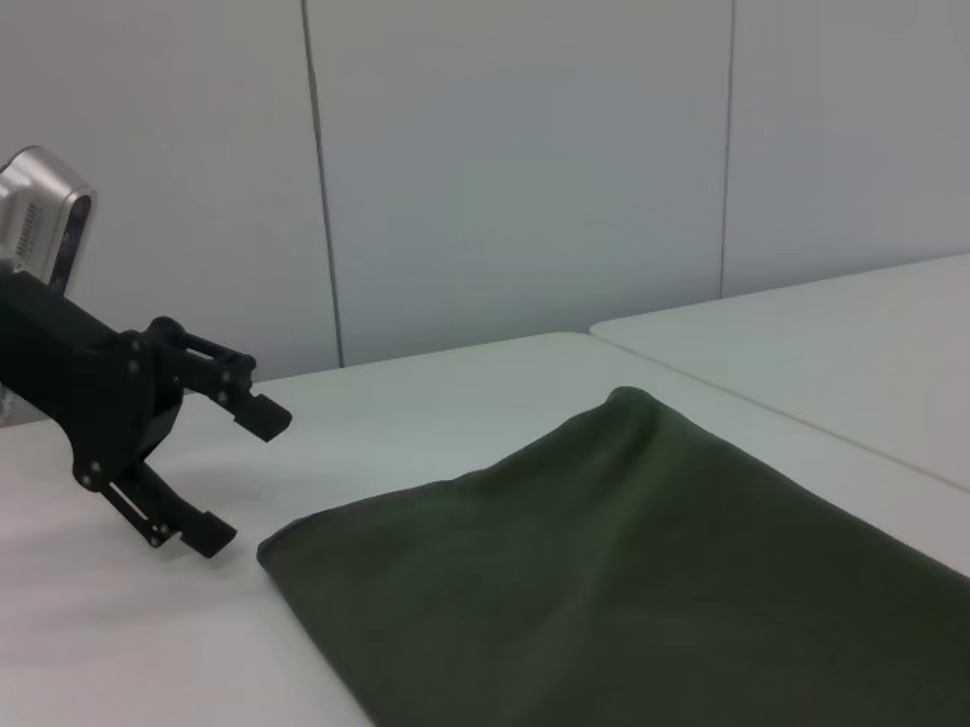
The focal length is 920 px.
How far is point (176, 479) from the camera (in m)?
0.544
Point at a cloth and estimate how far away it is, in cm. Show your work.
Pixel: (631, 574)
Opposite edges: (259, 558), (926, 558)
Size in the image = 926 - 259 = 667 px
Physical size ≈ 30.9 cm
Distance from the camera = focal length * physical size / size in the image = 920 * 30.9 / 667 = 42.6 cm
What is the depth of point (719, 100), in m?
0.876
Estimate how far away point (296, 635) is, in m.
0.383
